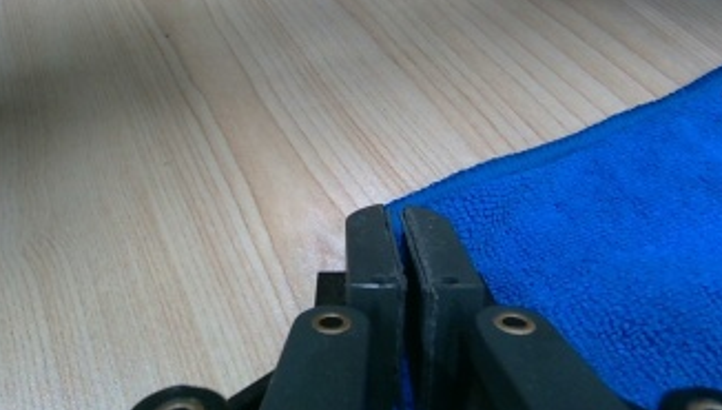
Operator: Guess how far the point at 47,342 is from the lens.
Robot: Looks like 12.4 centimeters.
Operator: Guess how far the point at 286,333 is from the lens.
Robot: Looks like 12.3 centimeters.
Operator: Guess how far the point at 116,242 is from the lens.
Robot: Looks like 13.9 centimeters.
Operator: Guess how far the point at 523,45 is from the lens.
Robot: Looks like 17.8 centimeters.
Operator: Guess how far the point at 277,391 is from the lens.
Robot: Looks like 5.6 centimeters.
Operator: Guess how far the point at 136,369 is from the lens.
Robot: Looks like 11.9 centimeters.
